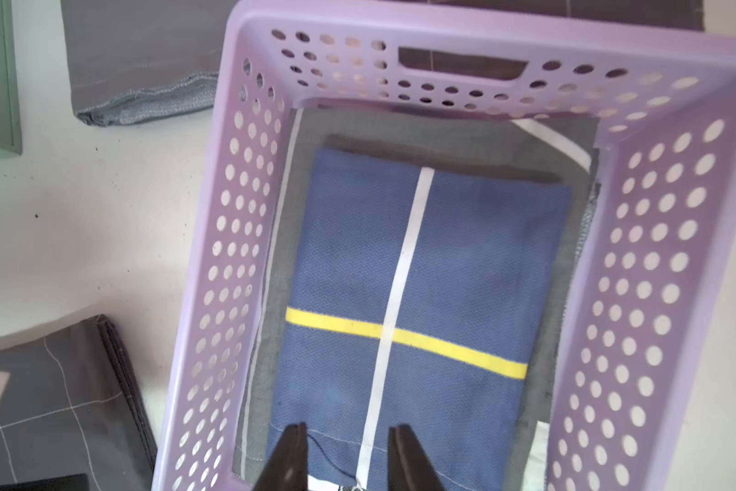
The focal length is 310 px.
lateral gap from the jaws to the grey cloth @ (69, 423) (centimeters) = left: 27
the navy cloth @ (491, 228) up/down from approach axis (gripper frame) (centimeters) = up: 3
end effector to the grey cloth @ (69, 423) axial (centimeters) = 13
remaining stroke from the jaw tips to the navy cloth @ (491, 228) (centimeters) = 10
the navy cloth @ (491, 228) left-right relation to gripper = right
